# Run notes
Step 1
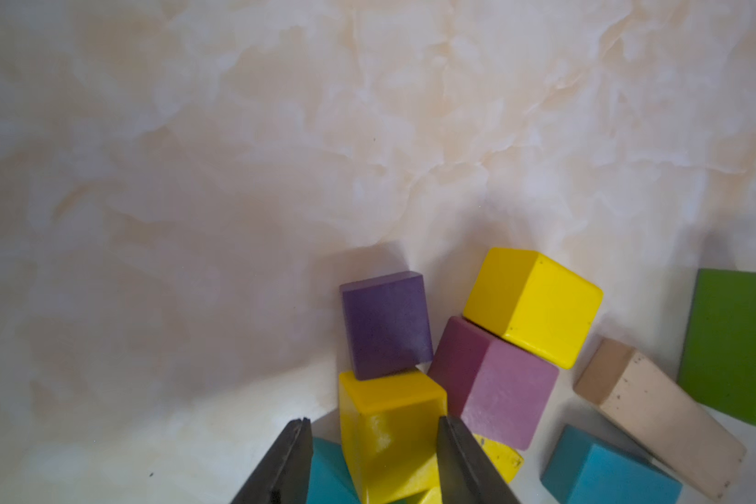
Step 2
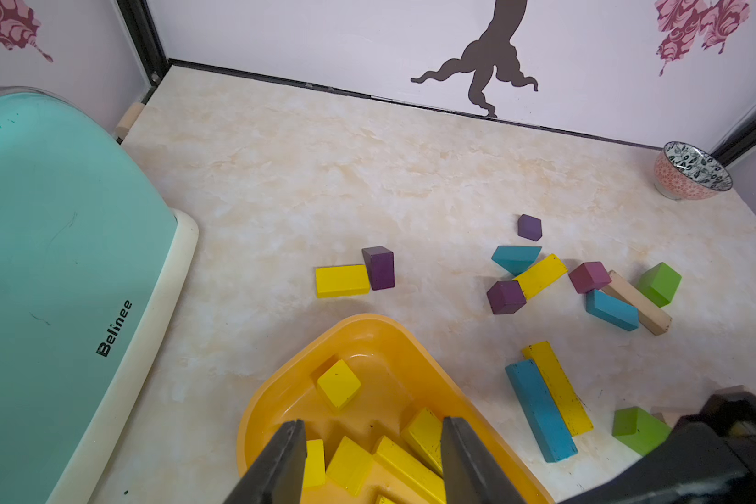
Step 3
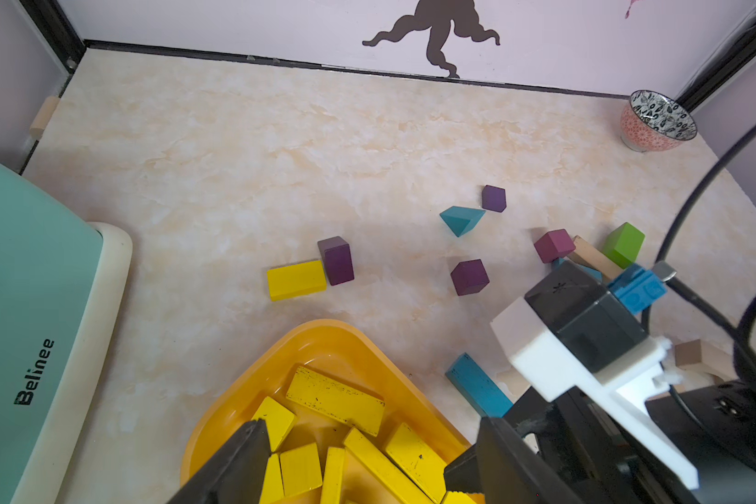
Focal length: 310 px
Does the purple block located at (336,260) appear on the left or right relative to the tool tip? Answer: left
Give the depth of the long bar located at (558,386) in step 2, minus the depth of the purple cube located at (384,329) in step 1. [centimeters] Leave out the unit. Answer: 22.3
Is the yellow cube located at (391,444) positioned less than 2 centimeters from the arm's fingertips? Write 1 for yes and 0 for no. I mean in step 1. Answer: 1
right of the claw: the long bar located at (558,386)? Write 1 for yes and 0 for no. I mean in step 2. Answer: 1
